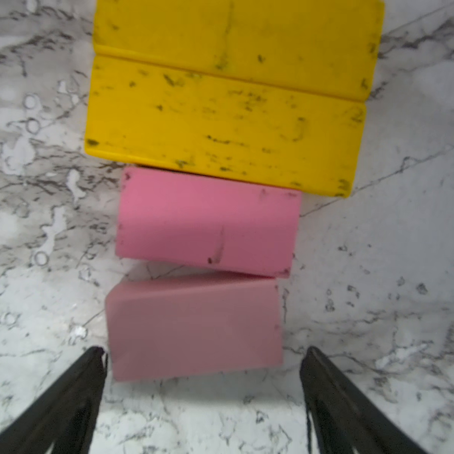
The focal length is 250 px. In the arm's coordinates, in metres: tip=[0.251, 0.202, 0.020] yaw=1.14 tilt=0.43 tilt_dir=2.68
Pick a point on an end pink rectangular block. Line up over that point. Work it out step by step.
End pink rectangular block: pixel (193, 326)
Where the gripper would land: (206, 353)
Error right in the image ≈ -0.005 m
Error up in the image ≈ 0.020 m
Image right, in the arm's axes = (cos(yaw), sin(yaw)) = (cos(1.14), sin(1.14)) = (0.418, 0.909)
Image up, in the arm's axes = (-sin(yaw), cos(yaw)) = (-0.909, 0.418)
Move = error right × image right + error up × image up = -0.005 × (0.418, 0.909) + 0.020 × (-0.909, 0.418) = (-0.020, 0.004) m
New position = tip + move = (0.251, 0.202) + (-0.020, 0.004) = (0.231, 0.206) m
Distance to move = √((-0.020)² + 0.004²) = 0.02040 m
Lined up to begin with (within 0.02 m)? 0.02040 ≥ 0.02, so no
